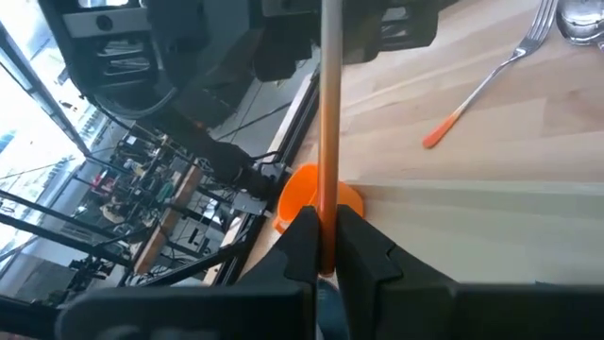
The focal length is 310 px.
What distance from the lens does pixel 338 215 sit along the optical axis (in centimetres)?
9.6

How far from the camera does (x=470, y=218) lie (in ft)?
0.954

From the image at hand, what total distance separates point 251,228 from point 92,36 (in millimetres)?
546

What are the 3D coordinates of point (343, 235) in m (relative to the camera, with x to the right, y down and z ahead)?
(0.011, 0.018, 0.083)

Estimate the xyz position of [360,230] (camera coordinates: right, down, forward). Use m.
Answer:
(0.016, 0.017, 0.084)

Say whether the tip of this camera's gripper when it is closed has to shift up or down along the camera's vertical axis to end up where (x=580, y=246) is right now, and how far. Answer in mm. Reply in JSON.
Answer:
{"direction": "down", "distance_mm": 36}

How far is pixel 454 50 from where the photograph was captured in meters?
0.441

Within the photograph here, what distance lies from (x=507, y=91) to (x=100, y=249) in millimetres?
1971

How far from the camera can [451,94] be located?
40.0 centimetres

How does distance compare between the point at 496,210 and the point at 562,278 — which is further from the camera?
the point at 496,210

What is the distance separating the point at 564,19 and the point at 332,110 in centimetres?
34.7

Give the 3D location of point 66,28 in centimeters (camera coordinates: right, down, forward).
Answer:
(-10.4, -6.2, 13.3)

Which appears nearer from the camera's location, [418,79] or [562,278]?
[562,278]

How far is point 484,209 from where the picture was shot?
0.284m

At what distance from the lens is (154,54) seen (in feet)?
0.479

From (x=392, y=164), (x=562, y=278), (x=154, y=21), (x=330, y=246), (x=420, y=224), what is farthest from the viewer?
(x=392, y=164)

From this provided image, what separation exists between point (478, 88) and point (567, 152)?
0.450ft

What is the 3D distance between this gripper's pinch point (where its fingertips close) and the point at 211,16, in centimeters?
10.1

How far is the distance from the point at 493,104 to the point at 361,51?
0.837 feet

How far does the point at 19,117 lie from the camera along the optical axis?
121.69 inches

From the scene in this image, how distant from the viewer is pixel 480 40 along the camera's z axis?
1.334 ft

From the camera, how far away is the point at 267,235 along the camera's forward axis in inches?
24.55

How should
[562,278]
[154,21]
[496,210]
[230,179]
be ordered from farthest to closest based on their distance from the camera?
1. [230,179]
2. [496,210]
3. [562,278]
4. [154,21]

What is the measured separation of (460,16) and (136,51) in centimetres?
49.3

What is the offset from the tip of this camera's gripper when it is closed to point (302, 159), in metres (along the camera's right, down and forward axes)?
(-0.010, -0.041, 0.560)

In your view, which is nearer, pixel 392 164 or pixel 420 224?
pixel 420 224

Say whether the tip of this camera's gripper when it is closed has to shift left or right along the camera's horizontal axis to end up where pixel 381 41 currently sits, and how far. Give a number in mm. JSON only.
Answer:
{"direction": "right", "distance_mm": 35}
